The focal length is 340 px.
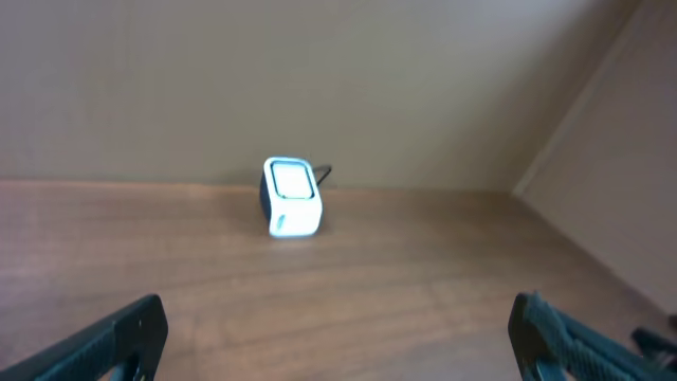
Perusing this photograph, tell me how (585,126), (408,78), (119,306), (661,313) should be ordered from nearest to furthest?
(119,306), (408,78), (661,313), (585,126)

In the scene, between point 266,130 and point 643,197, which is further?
point 643,197

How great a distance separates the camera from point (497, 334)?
546mm

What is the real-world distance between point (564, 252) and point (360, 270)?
593mm

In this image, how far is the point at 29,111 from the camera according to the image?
47.9 centimetres

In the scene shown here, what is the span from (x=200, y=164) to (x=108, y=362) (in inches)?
23.51

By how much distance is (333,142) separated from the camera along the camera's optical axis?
71.3 centimetres

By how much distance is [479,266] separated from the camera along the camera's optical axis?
0.686m

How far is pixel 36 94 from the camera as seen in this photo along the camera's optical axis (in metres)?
0.471

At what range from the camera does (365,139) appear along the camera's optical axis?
739mm

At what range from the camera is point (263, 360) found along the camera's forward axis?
399mm

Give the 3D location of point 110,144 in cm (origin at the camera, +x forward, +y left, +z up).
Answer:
(54.8, 36.7, 7.6)

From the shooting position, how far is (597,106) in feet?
2.912

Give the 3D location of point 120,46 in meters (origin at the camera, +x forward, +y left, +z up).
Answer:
(0.474, 0.305, 0.203)

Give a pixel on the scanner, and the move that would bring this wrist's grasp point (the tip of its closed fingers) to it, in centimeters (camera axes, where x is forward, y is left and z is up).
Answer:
(290, 198), offset (47.3, 7.9, 2.2)

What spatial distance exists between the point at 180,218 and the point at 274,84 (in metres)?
0.273

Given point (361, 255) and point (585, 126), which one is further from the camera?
point (585, 126)

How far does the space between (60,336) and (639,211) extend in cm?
110.6
